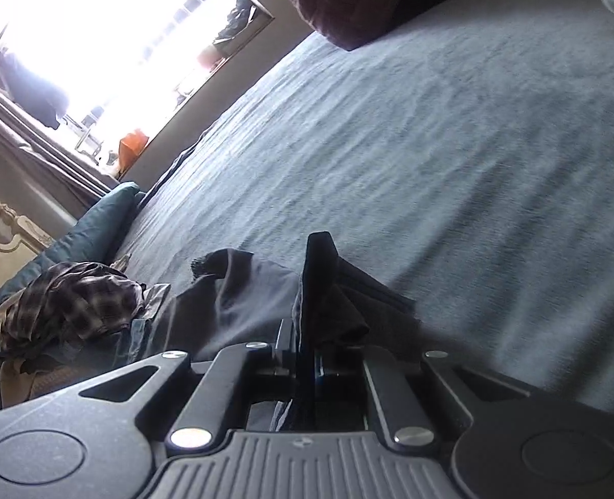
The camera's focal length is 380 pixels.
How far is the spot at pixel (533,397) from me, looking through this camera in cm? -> 6.4cm.
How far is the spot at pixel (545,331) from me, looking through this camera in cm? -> 17.6cm.
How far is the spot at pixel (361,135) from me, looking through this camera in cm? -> 48.8cm.
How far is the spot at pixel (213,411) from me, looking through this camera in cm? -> 6.4cm.
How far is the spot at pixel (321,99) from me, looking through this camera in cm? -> 68.2cm.
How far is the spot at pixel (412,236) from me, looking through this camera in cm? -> 30.0cm.
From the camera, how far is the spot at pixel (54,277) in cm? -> 71.8cm.
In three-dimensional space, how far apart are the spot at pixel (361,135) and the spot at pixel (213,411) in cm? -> 46.9cm.
